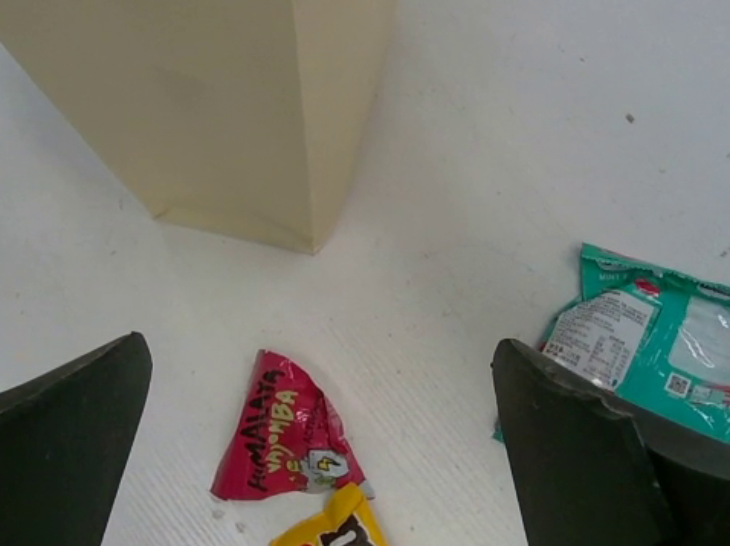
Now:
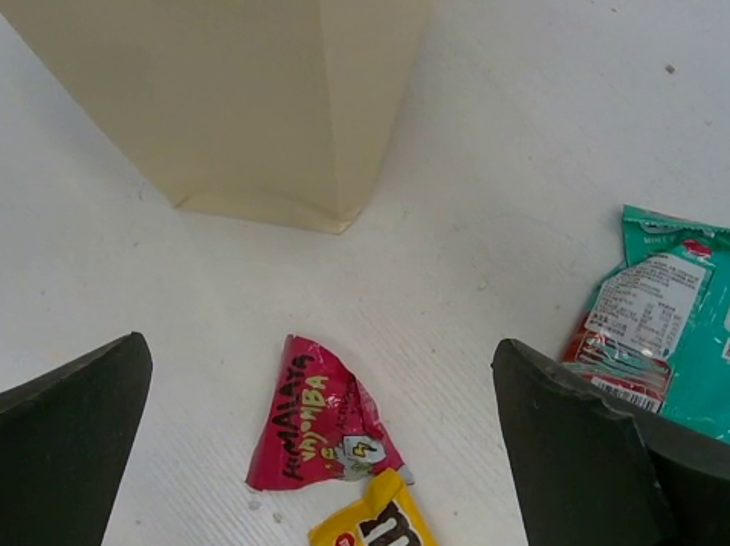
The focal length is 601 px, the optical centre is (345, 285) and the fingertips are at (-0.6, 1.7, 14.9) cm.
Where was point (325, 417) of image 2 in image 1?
[292, 431]
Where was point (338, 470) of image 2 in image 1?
[302, 482]
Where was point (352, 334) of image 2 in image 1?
[321, 352]
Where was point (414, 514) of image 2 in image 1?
[373, 528]
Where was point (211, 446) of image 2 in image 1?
[178, 454]
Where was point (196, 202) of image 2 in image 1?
[175, 214]
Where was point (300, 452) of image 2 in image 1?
[266, 463]
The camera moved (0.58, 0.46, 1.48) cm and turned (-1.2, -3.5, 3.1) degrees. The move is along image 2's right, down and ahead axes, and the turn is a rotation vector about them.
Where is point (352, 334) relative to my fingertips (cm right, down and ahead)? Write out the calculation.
In image 1: (321, 352)
Lens distortion: small
With the camera's turn undone = (321, 352) rotated by (1.2, 3.5, -3.1) degrees = (361, 339)
Disparity in x = 361 − 352 = 9 px, too small to triangulate
Estimated depth ≈ 36.3 cm
Right of the camera = (x − centre x) × depth / focal length = (352 − 345) × 36.3 / 601 = 0.4 cm
Down from the camera = (y − centre y) × depth / focal length = (334 − 285) × 36.3 / 601 = 3.0 cm
From the fingertips = (right, down, depth) − fingertips = (0.4, 3.0, 36.3) − (-0.6, 1.7, 14.9) = (1.0, 1.3, 21.4) cm
Would the fingertips close on that exact spot? no
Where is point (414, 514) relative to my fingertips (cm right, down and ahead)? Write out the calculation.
In image 1: (373, 528)
Lens distortion: small
With the camera's turn undone = (373, 528) rotated by (1.2, 3.5, -3.1) degrees = (422, 512)
Disparity in x = 422 − 414 = 8 px, too small to triangulate
Estimated depth ≈ 32.0 cm
Right of the camera = (x − centre x) × depth / focal length = (414 − 345) × 32.0 / 601 = 3.7 cm
Down from the camera = (y − centre y) × depth / focal length = (514 − 285) × 32.0 / 601 = 12.2 cm
From the fingertips = (right, down, depth) − fingertips = (3.7, 12.2, 32.0) − (-0.6, 1.7, 14.9) = (4.3, 10.5, 17.1) cm
Would the fingertips close on that exact spot? no
